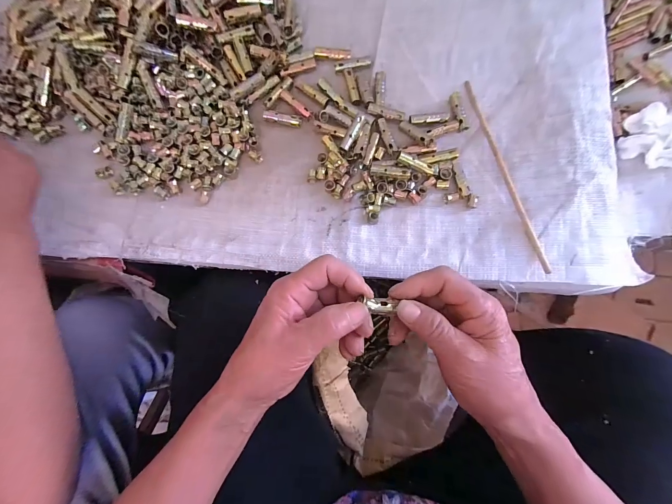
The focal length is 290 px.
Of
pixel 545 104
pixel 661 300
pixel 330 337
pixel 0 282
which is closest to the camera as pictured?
pixel 330 337

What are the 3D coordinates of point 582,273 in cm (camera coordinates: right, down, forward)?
(22.7, 2.0, 26.5)

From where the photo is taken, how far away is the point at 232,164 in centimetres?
30.7

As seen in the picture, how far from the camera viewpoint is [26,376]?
9.93 inches

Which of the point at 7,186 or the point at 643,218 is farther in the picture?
the point at 643,218

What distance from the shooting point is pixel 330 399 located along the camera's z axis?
0.36 m

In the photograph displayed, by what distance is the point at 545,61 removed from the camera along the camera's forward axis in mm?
306

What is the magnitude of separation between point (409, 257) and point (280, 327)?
0.504 ft

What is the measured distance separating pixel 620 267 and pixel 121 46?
1.840ft

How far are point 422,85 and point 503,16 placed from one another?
0.12m

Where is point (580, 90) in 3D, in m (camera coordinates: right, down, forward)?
(0.252, -0.167, 0.297)

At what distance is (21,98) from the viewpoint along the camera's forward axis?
0.32m

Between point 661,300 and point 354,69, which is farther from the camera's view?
point 661,300

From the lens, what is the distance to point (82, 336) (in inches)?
10.92

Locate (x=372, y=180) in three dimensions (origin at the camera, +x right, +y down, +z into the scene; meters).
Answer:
(0.038, -0.075, 0.301)

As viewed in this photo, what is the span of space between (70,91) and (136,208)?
0.457ft

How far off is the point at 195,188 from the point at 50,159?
174 mm

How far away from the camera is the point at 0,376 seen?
0.796 ft

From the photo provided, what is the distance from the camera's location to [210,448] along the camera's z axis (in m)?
0.21

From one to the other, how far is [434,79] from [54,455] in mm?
515

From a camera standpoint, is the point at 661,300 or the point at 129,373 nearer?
the point at 129,373

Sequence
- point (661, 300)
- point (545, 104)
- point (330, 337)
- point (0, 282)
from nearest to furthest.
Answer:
point (330, 337), point (0, 282), point (545, 104), point (661, 300)

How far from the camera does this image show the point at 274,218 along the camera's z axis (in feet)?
1.02
